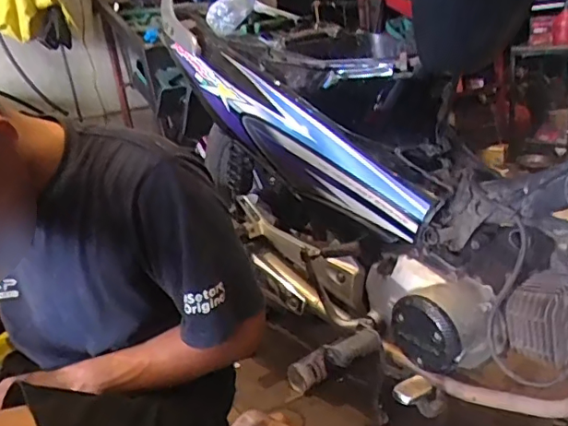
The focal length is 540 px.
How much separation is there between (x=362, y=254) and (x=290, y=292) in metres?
0.211

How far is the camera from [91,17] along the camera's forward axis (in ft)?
7.103

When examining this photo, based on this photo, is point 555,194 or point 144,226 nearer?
point 144,226

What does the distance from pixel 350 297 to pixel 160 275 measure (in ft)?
1.436

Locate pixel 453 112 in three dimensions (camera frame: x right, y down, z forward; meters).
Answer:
(0.849, -0.502, 2.692)

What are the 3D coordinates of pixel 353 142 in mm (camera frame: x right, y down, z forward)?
(116, -118, 895)

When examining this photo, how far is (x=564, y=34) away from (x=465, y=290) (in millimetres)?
1837

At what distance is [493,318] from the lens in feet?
2.643

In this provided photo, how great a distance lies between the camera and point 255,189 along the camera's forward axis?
4.652ft

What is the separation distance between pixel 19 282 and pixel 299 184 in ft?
1.616

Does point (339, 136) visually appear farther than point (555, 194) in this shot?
Yes

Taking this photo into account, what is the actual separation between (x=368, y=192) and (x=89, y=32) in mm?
1743

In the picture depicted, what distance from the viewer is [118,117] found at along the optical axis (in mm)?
2314

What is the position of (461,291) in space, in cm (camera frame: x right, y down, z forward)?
(26.9, 11.9, 81.3)

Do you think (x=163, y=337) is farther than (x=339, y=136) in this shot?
No

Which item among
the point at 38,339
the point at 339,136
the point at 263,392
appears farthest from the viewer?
the point at 263,392

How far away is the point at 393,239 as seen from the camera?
2.917 feet

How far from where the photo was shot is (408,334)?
0.824m

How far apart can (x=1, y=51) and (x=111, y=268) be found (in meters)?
1.742

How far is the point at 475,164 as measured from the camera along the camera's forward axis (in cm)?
88.9

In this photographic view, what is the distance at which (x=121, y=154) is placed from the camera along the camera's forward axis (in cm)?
64.9

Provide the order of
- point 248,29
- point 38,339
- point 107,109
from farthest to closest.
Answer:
point 107,109
point 248,29
point 38,339

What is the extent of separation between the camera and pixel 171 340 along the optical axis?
28.83 inches
